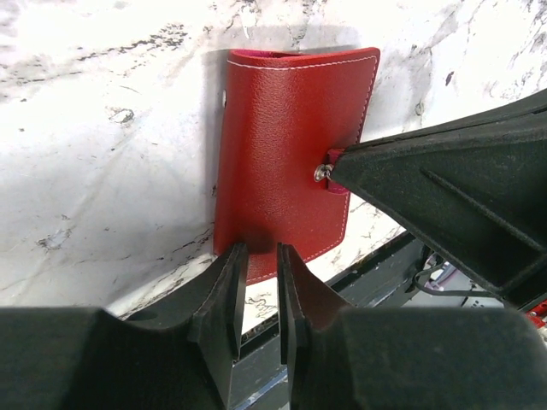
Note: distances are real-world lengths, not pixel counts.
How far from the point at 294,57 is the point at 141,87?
4.9 centimetres

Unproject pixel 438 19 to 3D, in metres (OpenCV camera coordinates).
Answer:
(0.089, -0.105, 0.183)

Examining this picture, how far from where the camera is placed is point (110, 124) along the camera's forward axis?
100 mm

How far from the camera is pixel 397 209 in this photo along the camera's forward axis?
13.7cm

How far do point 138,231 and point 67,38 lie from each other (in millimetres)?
66

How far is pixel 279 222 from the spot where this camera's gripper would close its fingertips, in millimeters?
15

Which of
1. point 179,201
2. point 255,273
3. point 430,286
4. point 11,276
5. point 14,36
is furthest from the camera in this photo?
point 430,286

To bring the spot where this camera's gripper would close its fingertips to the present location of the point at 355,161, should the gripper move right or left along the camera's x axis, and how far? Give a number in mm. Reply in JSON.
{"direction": "right", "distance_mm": 39}

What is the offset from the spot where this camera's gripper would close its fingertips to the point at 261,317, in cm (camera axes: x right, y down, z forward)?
(-0.3, 5.1, 6.8)

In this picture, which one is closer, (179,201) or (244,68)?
(244,68)

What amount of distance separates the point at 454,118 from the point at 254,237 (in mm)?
208

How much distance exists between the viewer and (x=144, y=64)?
98 millimetres

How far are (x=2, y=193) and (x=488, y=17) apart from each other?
0.915ft

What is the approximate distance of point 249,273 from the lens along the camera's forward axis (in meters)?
0.157

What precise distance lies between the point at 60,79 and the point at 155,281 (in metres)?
0.085

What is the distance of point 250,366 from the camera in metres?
0.246

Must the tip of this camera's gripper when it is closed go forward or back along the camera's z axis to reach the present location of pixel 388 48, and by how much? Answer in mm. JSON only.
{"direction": "forward", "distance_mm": 18}

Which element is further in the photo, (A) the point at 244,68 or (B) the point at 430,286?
(B) the point at 430,286

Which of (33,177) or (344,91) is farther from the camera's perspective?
(344,91)

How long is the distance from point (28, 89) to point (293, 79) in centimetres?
7.6

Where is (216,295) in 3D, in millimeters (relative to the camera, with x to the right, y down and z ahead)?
(-16, 22, 87)

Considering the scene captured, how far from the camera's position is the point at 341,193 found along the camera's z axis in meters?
0.162

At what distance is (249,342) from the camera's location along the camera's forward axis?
232 mm

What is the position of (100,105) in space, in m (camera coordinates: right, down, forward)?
(-0.051, -0.030, 0.096)

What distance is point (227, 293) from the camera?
0.344 feet

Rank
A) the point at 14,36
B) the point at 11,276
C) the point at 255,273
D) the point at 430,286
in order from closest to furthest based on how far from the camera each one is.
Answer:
the point at 14,36 < the point at 11,276 < the point at 255,273 < the point at 430,286

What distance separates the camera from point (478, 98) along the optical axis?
27.5cm
